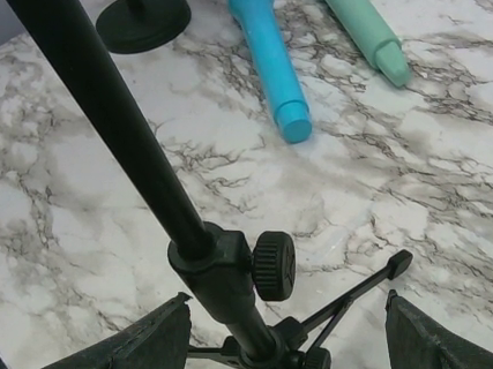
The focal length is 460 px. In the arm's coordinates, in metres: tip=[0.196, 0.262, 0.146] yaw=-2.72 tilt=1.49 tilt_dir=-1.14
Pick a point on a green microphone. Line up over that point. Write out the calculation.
Green microphone: at (357, 15)
Spot straight below the gripper: (287, 309)
Gap right in the picture ≈ 0.044 m
Gap up in the picture ≈ 0.348 m
Picture right, in the arm's axes = (cos(yaw), sin(yaw)) = (cos(-2.72), sin(-2.72)) = (-0.912, -0.409)
Picture up, in the arm's axes = (-sin(yaw), cos(yaw)) = (0.409, -0.912)
Move = gap right × picture right + gap up × picture up = 0.044 × (-0.912, -0.409) + 0.348 × (0.409, -0.912) = (0.102, -0.335) m
Target = tip + move = (0.196, 0.262) + (0.102, -0.335) = (0.298, -0.073) m
Length of the move = √(0.102² + (-0.335)²) = 0.350 m
Lined up to begin with (within 0.02 m)? 0.350 ≥ 0.02, so no
